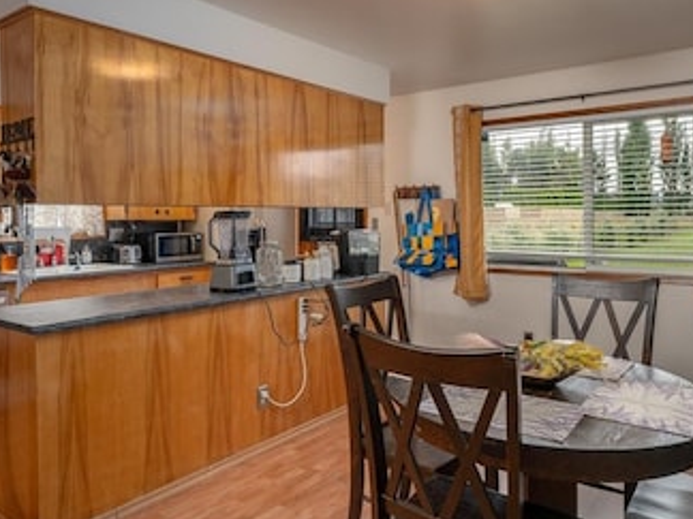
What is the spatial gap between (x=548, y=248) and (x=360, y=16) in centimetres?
237

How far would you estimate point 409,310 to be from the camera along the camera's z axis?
5.11m

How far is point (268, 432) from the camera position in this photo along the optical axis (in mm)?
3322

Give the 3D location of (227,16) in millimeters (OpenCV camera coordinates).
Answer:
(-644, -1335, 3035)

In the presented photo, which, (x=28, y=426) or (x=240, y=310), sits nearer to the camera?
(x=28, y=426)

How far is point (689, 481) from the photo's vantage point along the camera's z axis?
1.82 m

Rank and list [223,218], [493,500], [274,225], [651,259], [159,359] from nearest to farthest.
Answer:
1. [493,500]
2. [159,359]
3. [223,218]
4. [651,259]
5. [274,225]

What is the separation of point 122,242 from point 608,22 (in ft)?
14.4

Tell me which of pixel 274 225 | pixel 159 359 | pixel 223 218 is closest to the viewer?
pixel 159 359

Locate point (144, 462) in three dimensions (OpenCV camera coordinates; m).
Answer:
(-0.91, 0.91, 2.72)

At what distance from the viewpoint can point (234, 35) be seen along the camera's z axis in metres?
3.09

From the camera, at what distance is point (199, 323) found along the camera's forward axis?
2.94 meters

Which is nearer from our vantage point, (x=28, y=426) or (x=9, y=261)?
(x=28, y=426)

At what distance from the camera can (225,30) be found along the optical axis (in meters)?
3.04

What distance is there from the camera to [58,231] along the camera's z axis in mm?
5013

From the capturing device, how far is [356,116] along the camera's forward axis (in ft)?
13.6

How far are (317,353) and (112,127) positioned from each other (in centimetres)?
179

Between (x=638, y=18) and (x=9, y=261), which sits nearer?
(x=638, y=18)

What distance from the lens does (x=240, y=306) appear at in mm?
3143

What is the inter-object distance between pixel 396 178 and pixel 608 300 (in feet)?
9.26

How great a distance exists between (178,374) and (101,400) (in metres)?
0.38

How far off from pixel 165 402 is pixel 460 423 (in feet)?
5.42

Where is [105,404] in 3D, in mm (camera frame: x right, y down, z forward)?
(-1034, 615, 2573)
